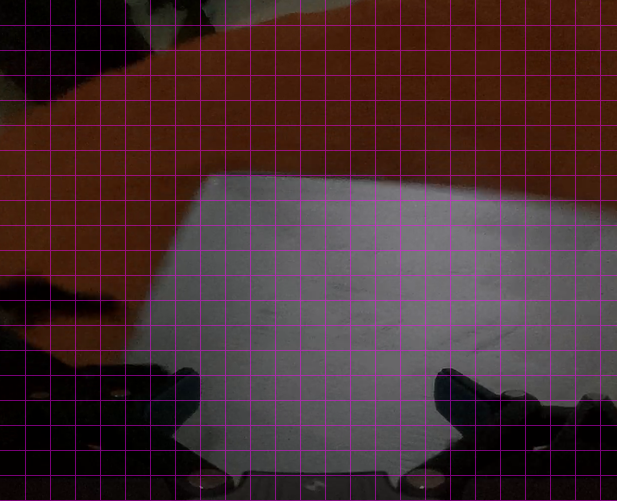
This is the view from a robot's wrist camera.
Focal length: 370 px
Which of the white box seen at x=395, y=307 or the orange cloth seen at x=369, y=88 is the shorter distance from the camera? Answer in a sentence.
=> The white box is closer.
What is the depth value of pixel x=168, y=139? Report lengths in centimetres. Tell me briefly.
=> Depth: 38.9 cm.
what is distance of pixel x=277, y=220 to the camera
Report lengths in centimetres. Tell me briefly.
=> Somewhere near 27.2 cm.
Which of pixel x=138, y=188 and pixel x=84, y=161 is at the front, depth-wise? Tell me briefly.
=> Pixel x=138, y=188, it seems.
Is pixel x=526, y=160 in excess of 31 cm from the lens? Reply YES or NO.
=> NO
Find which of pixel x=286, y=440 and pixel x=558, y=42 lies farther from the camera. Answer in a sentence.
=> Pixel x=558, y=42 is further away.
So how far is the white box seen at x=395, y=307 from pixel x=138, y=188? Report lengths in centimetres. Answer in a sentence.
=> That's roughly 30.3 cm.
